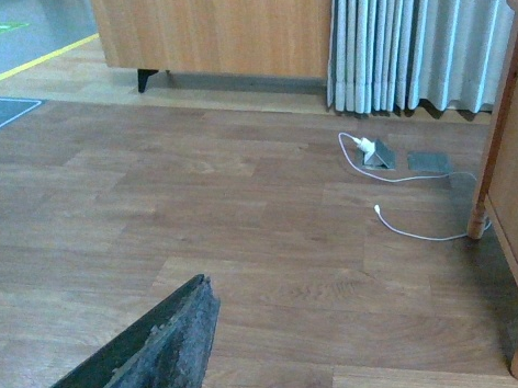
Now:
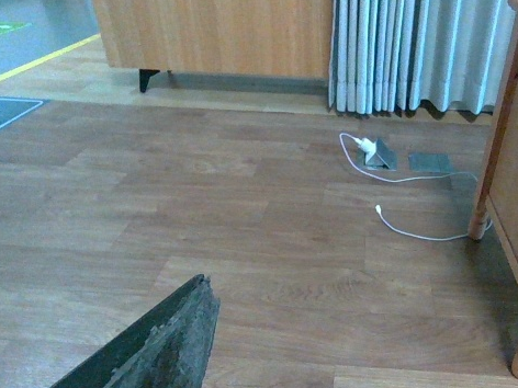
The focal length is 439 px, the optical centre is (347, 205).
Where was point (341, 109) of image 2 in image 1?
[340, 108]
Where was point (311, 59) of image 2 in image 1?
[309, 59]
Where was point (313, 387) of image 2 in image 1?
[312, 387]
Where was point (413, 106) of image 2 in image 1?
[412, 106]
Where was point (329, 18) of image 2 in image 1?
[328, 17]
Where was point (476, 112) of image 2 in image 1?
[475, 111]
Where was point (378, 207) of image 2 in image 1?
[376, 207]
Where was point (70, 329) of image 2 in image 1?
[69, 329]
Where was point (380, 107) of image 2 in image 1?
[379, 107]
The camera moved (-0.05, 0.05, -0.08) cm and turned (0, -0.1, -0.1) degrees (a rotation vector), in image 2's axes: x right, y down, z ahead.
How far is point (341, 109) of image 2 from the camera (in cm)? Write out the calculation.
Same point in image 1: (340, 108)
Lens distortion: small
Corrected for the turn = (340, 108) rotated by (0, 0.1, 0.1) degrees = (341, 108)
Disparity in y = 108 - 109 = -1 px, too small to triangulate
Depth ≈ 157.3 cm
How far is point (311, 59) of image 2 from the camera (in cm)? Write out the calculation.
Same point in image 1: (309, 59)
Lens distortion: small
Corrected for the turn = (309, 59) rotated by (0, 0.1, 0.1) degrees = (310, 59)
Disparity in x = 310 - 311 = -1 px, too small to triangulate
Depth ≈ 159.8 cm
